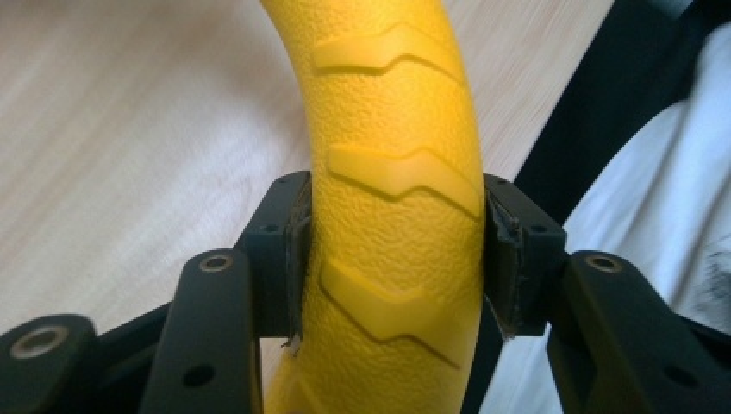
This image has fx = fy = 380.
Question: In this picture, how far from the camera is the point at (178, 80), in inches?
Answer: 6.5 inches.

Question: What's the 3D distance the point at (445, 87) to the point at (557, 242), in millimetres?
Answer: 41 millimetres.

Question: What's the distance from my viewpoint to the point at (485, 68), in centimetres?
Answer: 19.3 centimetres.

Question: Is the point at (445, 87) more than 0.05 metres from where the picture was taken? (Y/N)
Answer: Y.

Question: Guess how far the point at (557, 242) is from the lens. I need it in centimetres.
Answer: 7.6 centimetres.

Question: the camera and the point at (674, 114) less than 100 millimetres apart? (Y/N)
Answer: N.

